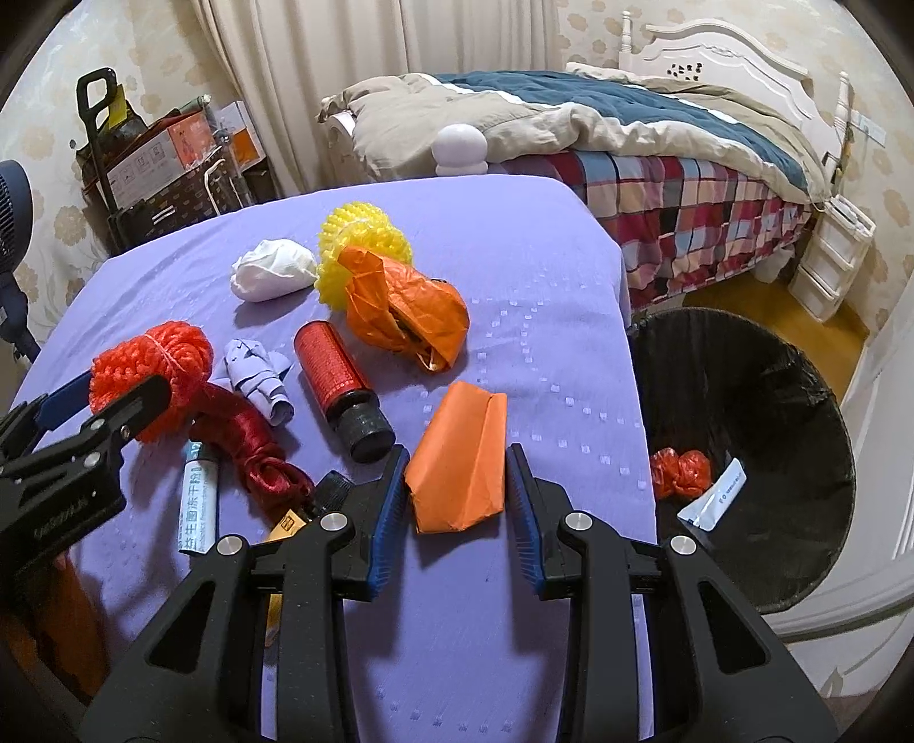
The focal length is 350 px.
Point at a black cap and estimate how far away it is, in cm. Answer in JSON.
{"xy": [367, 434], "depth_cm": 12.0}
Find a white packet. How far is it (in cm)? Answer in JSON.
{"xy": [714, 496], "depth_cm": 25.7}
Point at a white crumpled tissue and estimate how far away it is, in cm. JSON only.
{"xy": [274, 277], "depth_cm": 18.8}
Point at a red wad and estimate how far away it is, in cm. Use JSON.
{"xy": [680, 471], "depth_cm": 28.6}
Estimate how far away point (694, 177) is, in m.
0.511
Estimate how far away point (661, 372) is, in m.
0.292
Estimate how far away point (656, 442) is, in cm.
31.2
